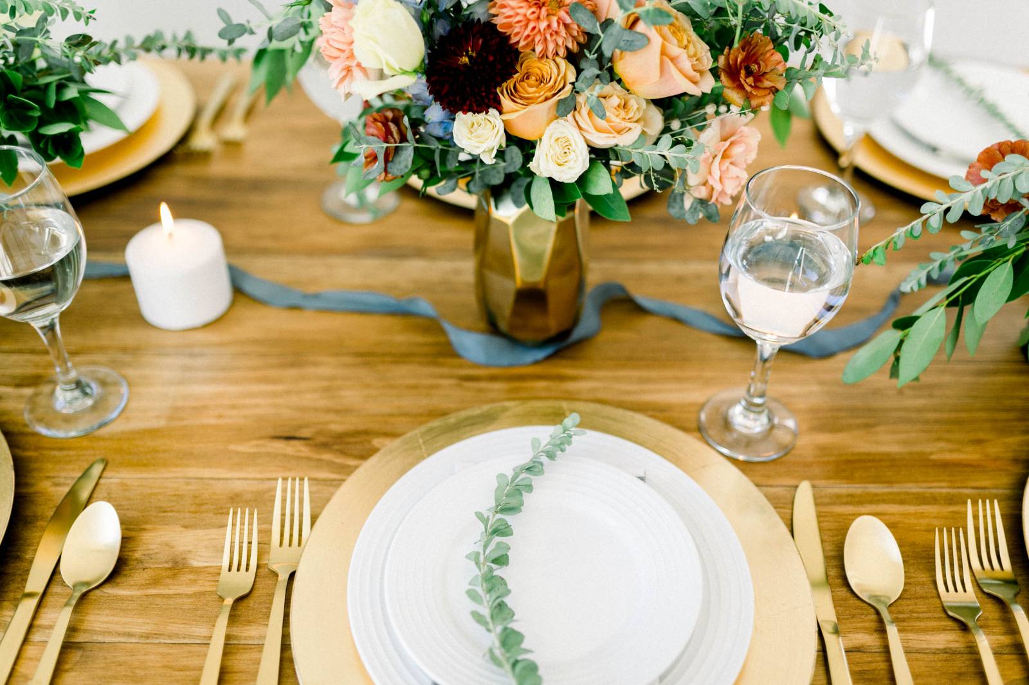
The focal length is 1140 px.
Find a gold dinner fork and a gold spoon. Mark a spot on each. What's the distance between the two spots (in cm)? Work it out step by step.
Gold dinner fork: pixel (963, 599), depth ≈ 71.8 cm
Gold spoon: pixel (81, 570), depth ≈ 72.4 cm
Gap in the image plane ≈ 55.9 cm
Depth gap = 72.4 − 71.8 = 0.6 cm
Distance = √(gap in the image plane² + depth gap²) = √(55.9² + 0.6²) = 55.9 cm
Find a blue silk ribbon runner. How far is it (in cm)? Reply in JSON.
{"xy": [512, 347], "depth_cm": 90.4}
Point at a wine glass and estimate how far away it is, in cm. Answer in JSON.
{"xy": [778, 297], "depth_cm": 74.4}
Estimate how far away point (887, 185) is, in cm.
107.3
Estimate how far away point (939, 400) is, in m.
0.868
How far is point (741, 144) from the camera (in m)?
0.742
